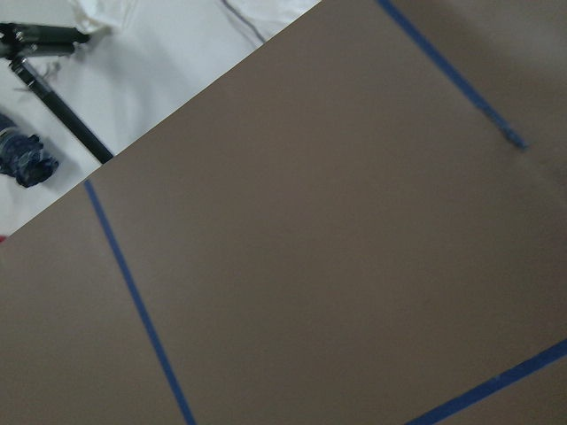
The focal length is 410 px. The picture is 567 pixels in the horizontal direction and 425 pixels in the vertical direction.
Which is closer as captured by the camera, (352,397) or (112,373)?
(352,397)

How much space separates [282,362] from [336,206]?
0.158 m

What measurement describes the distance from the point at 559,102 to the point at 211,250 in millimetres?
352

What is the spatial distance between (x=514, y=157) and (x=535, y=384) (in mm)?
187

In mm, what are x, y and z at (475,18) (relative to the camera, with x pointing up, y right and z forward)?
(186, 182, 389)

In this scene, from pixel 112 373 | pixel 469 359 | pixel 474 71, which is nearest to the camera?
pixel 469 359

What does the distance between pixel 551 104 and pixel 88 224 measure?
0.499 m

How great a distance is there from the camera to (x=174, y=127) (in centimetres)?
47.8

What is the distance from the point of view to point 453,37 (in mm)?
391

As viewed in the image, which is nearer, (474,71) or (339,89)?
(474,71)

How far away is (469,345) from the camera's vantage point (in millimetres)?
342

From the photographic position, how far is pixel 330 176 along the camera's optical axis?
408 millimetres

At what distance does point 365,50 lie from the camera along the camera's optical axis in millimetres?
420

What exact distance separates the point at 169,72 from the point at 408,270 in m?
0.471

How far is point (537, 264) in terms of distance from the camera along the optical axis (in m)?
0.336

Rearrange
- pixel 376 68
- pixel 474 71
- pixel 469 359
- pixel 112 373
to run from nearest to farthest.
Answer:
1. pixel 469 359
2. pixel 474 71
3. pixel 376 68
4. pixel 112 373

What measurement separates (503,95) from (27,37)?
0.564m

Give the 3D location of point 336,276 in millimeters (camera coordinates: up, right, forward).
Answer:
(-59, 50, 389)

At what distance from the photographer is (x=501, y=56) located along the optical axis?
37.4cm

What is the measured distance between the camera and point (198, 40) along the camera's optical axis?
628mm

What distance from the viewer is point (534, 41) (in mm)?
368

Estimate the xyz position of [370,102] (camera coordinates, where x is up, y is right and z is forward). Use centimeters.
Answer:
(11.1, 8.6, 40.7)

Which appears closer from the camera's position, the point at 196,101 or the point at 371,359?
the point at 371,359
